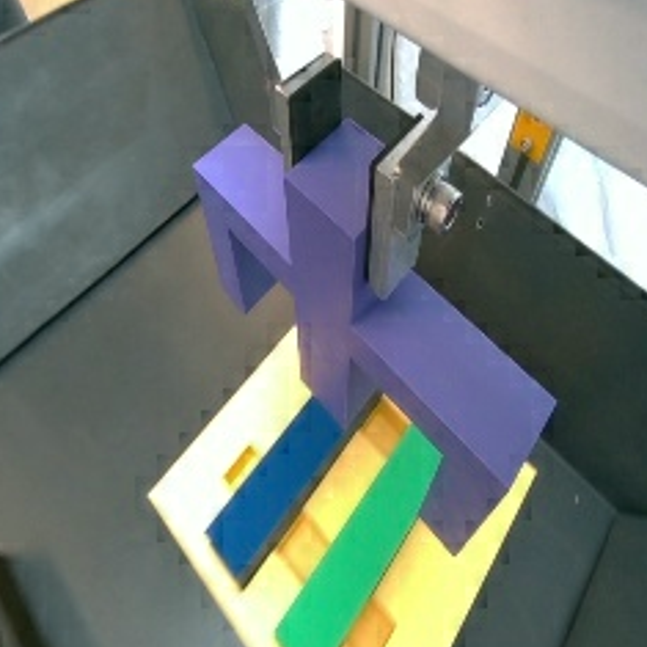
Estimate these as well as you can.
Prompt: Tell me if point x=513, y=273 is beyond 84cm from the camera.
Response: no

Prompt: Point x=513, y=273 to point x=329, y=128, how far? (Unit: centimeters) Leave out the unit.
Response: 30.0

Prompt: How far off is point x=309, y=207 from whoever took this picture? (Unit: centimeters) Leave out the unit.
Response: 13.5

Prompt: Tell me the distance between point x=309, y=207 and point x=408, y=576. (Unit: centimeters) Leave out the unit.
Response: 26.5

